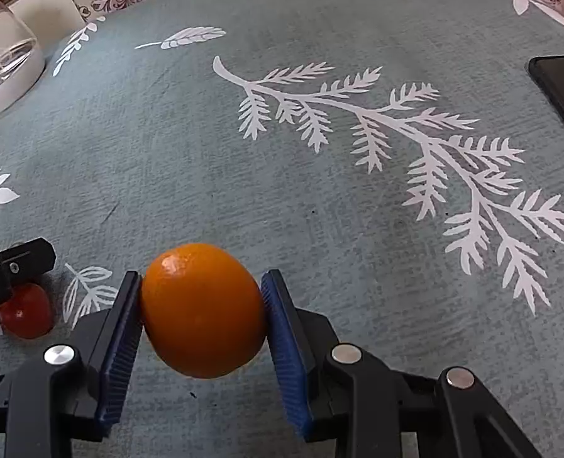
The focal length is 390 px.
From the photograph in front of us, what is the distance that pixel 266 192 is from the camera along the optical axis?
0.193m

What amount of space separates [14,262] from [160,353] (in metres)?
0.108

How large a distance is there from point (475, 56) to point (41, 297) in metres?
0.297

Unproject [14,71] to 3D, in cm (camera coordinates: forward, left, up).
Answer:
(37.6, 33.5, 19.8)

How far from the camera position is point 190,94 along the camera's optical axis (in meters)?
0.264

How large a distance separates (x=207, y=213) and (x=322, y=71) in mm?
129

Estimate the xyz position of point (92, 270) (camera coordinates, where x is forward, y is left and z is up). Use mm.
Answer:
(185, 98, -24)

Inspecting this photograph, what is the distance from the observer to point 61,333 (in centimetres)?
16.5

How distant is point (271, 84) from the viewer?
0.246 meters

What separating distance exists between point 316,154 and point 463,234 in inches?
3.41

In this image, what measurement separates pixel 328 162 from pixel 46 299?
6.22 inches

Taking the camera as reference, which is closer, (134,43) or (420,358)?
(420,358)

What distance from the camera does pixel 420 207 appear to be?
0.166 m

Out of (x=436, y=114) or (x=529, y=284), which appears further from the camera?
(x=436, y=114)

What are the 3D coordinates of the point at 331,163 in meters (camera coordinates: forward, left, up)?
(0.193, -0.025, 0.032)

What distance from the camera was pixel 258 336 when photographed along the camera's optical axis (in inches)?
4.31

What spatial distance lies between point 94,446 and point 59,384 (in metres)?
0.090

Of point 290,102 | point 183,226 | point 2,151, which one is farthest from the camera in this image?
point 2,151

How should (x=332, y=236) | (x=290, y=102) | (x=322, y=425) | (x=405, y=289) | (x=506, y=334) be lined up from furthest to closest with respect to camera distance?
(x=290, y=102) → (x=332, y=236) → (x=405, y=289) → (x=506, y=334) → (x=322, y=425)

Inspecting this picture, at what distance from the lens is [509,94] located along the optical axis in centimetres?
19.3

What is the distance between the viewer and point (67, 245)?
20.3 cm

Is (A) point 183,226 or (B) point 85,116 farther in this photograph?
(B) point 85,116

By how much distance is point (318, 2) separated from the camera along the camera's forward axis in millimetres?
319
